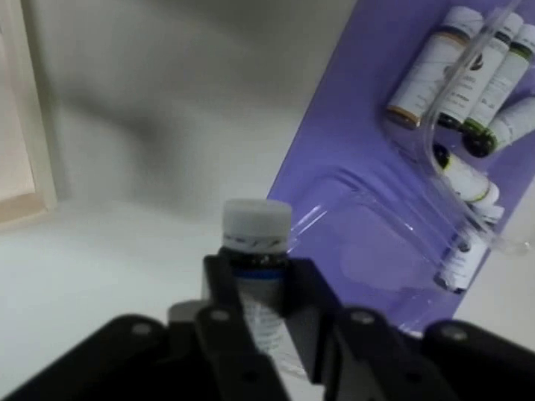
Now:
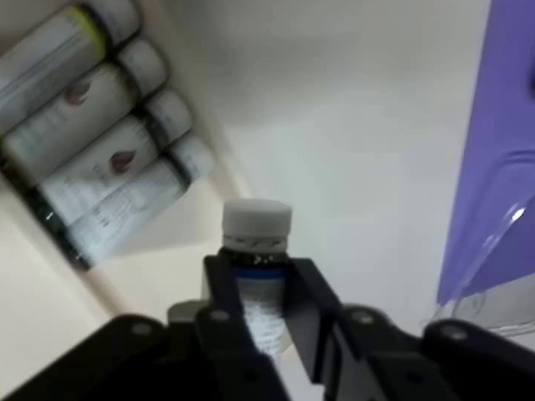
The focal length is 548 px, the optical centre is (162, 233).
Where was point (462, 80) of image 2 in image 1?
[312, 58]
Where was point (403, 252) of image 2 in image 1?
[198, 214]
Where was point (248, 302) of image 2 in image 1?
moved
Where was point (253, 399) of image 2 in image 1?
on the gripper
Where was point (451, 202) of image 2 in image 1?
[266, 188]
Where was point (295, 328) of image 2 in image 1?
on the gripper
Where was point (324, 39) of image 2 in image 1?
out of view
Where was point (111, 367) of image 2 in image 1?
on the gripper
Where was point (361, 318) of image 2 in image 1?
on the gripper
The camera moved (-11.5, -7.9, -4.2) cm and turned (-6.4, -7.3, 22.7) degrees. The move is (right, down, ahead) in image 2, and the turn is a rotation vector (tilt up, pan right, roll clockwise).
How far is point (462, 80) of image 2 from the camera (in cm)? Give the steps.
In image 1: (312, 58)
Lens distortion: small
Without the rotation = (312, 58) rotated by (6.4, 7.3, -22.7) degrees = (297, -82)
Shift in x = 297 - 462 = -165 px
Pixels from centre = 297 - 162 = 135 px
Depth = (focal length * move right - pixels from centre * move ahead) / shift = (548 * (-11.5) - 135 * (-4.2)) / (-165) = (-6302 - (-567)) / (-165) = -5735 / (-165) = 34.8 cm
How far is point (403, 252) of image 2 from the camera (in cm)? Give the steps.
In image 1: (198, 214)
Lens distortion: small
Without the rotation = (198, 214) rotated by (6.4, 7.3, -22.7) degrees = (245, 126)
Shift in x = 245 - 403 = -158 px
Pixels from centre = 245 - 162 = 83 px
Depth = (focal length * move right - pixels from centre * move ahead) / shift = (548 * (-11.5) - 83 * (-4.2)) / (-158) = (-6302 - (-348.6)) / (-158) = -5953.4 / (-158) = 37.7 cm
